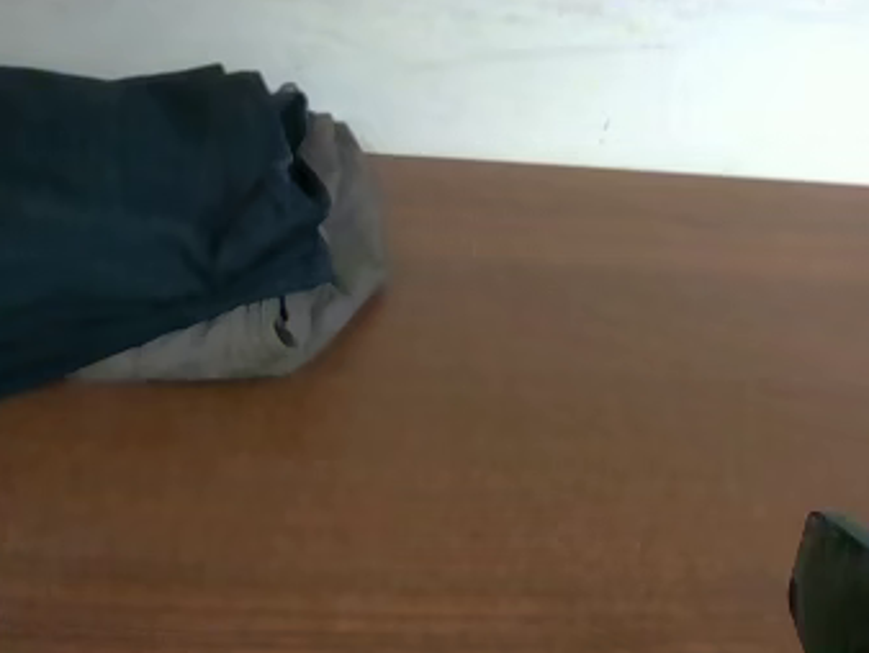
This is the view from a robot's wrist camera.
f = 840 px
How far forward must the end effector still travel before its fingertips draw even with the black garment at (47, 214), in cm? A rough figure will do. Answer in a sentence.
For the fingertips to be even with the black garment at (47, 214), the arm must advance 29 centimeters.
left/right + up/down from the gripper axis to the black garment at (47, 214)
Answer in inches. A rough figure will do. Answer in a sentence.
Aligning the claw with the black garment at (47, 214) in the end effector's frame takes 6 inches left and 3 inches down.
